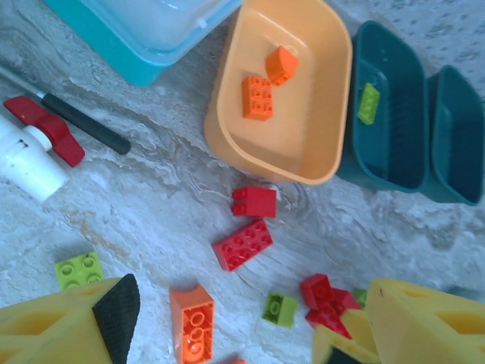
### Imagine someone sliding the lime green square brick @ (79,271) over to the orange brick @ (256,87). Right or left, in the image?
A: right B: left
A

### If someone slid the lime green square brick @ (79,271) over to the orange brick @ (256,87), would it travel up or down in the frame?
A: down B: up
B

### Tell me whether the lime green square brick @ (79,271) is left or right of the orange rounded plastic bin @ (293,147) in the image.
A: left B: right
A

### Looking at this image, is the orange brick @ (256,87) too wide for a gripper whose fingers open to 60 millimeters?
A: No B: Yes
A

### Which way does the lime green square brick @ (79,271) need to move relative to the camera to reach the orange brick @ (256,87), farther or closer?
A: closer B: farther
B

